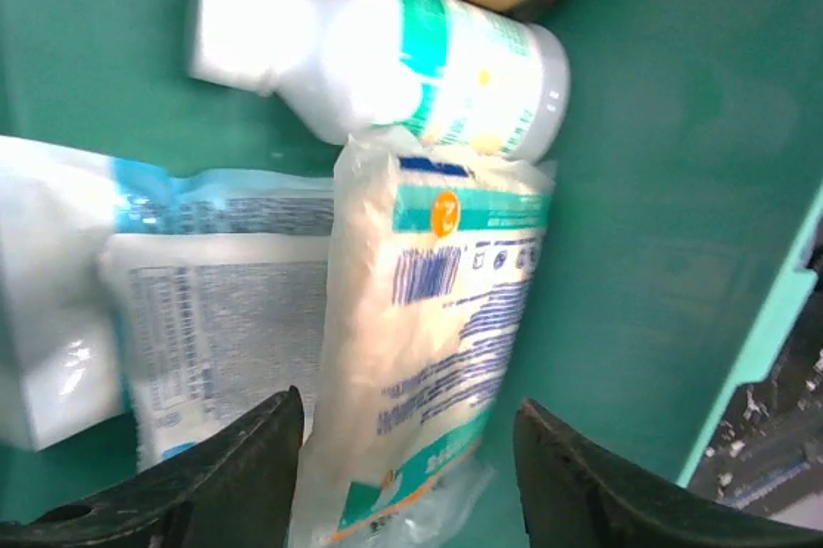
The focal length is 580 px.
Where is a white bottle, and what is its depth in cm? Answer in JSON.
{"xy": [361, 50], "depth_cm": 13.8}
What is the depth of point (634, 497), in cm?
8.2
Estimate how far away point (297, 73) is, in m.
0.141
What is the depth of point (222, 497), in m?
0.089
